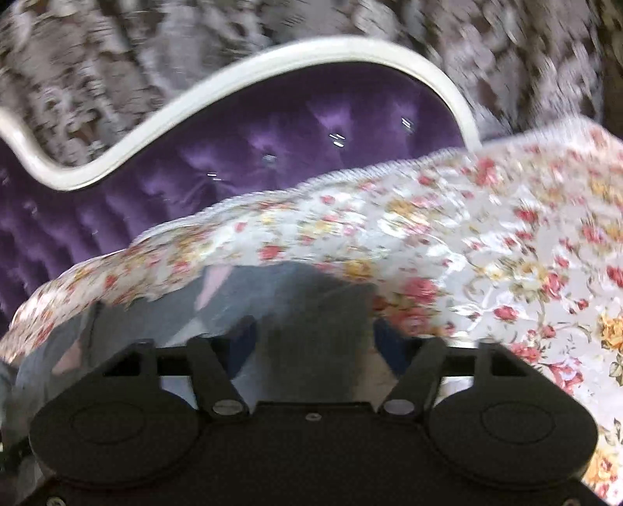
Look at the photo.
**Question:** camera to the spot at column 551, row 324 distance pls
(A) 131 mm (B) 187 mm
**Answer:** A

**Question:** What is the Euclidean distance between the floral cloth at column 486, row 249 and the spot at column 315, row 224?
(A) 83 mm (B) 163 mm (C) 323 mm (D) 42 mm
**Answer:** B

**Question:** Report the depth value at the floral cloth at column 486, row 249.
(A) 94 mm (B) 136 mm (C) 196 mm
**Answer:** C

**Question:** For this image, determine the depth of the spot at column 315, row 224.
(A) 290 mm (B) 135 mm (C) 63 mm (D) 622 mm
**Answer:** A

